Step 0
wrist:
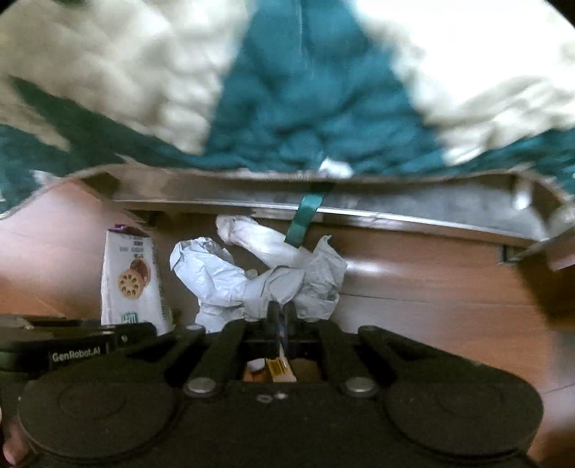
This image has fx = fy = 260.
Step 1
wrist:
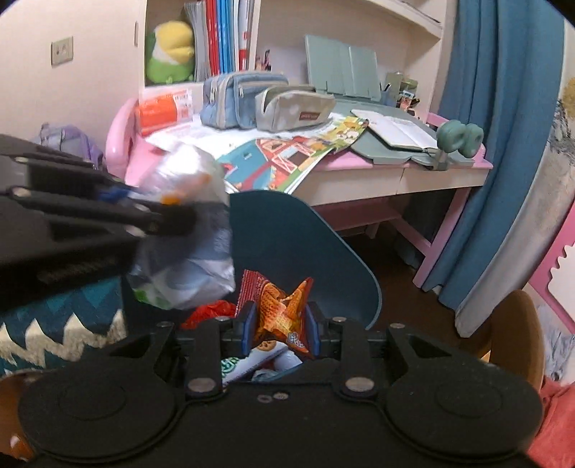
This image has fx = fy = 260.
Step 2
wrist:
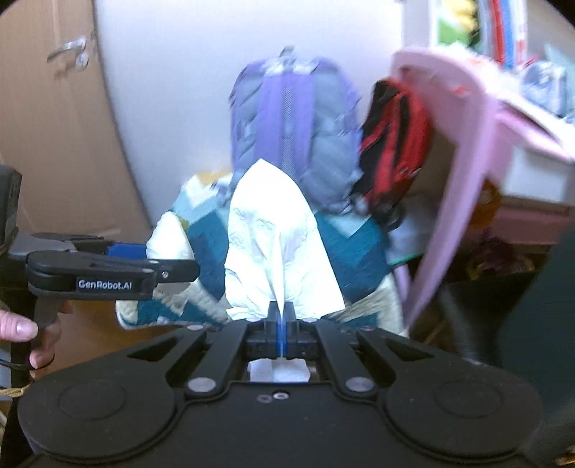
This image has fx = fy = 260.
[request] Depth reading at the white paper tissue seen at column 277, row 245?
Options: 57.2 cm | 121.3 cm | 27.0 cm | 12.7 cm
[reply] 12.7 cm
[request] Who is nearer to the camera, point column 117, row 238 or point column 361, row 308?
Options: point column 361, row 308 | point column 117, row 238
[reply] point column 361, row 308
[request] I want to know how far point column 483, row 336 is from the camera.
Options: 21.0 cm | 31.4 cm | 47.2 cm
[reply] 31.4 cm
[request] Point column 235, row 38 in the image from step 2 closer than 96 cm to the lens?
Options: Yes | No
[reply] Yes
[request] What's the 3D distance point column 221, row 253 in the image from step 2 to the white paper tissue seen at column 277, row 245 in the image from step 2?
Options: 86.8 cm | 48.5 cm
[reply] 48.5 cm
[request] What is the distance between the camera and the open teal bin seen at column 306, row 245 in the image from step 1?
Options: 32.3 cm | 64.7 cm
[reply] 32.3 cm
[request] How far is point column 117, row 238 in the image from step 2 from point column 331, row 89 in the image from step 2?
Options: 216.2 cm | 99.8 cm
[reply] 99.8 cm
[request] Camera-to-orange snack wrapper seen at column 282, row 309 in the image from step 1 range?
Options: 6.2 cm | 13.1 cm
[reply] 13.1 cm
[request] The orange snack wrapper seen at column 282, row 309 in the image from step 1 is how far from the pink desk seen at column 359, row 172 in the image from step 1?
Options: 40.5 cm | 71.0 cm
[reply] 40.5 cm
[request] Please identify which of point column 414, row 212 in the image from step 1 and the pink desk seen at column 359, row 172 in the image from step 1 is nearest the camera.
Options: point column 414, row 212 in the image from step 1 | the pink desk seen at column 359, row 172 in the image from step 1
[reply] the pink desk seen at column 359, row 172 in the image from step 1
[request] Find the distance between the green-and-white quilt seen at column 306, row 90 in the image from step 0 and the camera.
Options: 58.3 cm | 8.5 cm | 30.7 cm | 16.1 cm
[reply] 8.5 cm
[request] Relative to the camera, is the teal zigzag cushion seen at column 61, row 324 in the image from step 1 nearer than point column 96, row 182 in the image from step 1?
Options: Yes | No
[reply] No
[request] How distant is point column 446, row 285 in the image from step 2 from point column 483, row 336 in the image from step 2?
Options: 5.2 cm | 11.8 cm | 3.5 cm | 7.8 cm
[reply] 11.8 cm
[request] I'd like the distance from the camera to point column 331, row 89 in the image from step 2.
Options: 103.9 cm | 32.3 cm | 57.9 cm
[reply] 57.9 cm
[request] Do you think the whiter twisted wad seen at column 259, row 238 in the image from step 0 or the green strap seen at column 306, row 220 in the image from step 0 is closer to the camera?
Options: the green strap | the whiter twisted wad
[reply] the green strap
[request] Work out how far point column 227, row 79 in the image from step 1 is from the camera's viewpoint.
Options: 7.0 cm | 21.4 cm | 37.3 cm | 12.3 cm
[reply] 37.3 cm
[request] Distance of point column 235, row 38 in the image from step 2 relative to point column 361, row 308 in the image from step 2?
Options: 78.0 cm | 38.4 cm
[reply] 78.0 cm
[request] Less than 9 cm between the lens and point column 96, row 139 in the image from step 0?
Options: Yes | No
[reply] No
